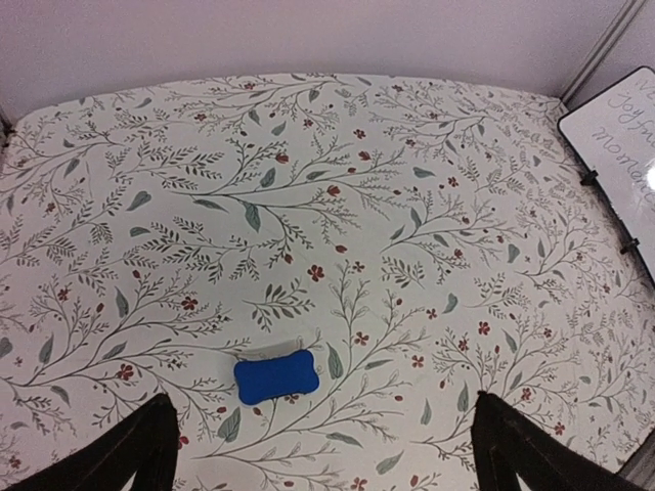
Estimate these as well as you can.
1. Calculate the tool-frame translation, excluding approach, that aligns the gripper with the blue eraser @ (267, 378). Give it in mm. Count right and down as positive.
-48, 134
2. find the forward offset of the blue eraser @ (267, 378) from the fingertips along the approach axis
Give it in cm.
13.5
